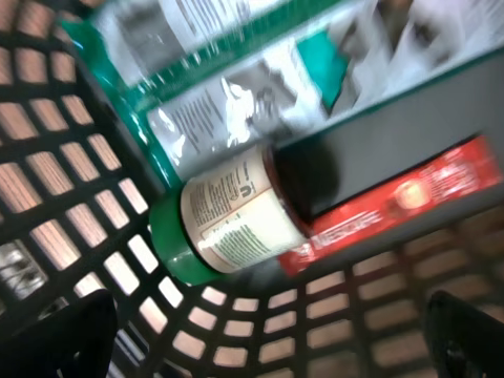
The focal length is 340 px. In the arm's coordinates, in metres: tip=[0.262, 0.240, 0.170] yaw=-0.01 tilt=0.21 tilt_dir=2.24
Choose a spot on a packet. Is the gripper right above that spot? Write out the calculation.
Packet: pixel (463, 172)
Where the gripper would land: (286, 203)
Offset right in the picture ≈ 0.108 m
Offset up in the picture ≈ 0.009 m
Picture right, in the arm's axes = (cos(yaw), sin(yaw)) = (cos(-0.01), sin(-0.01)) = (1.000, -0.010)
Picture up, in the arm's axes = (-sin(yaw), cos(yaw)) = (0.010, 1.000)
Move = offset right * picture right + offset up * picture up = 0.108 * (1.000, -0.010) + 0.009 * (0.010, 1.000) = (0.108, 0.008) m
New position = tip + move = (0.262, 0.240) + (0.108, 0.008) = (0.370, 0.248) m
Length of the move = sqrt(0.108^2 + 0.008^2) = 0.108 m
Lined up (within 0.02 m)? 0.108 >= 0.02, so no
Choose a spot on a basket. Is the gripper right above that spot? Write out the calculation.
Basket: pixel (43, 185)
Where the gripper would land: (286, 203)
Offset right in the picture ≈ -0.128 m
Offset up in the picture ≈ 0.008 m
Picture right, in the arm's axes = (cos(yaw), sin(yaw)) = (cos(-0.01), sin(-0.01)) = (1.000, -0.010)
Picture up, in the arm's axes = (-sin(yaw), cos(yaw)) = (0.010, 1.000)
Move = offset right * picture right + offset up * picture up = -0.128 * (1.000, -0.010) + 0.008 * (0.010, 1.000) = (-0.128, 0.009) m
New position = tip + move = (0.262, 0.240) + (-0.128, 0.009) = (0.134, 0.249) m
Length of the move = sqrt((-0.128)^2 + 0.009^2) = 0.128 m
Lined up (within 0.02 m)? 0.128 >= 0.02, so no
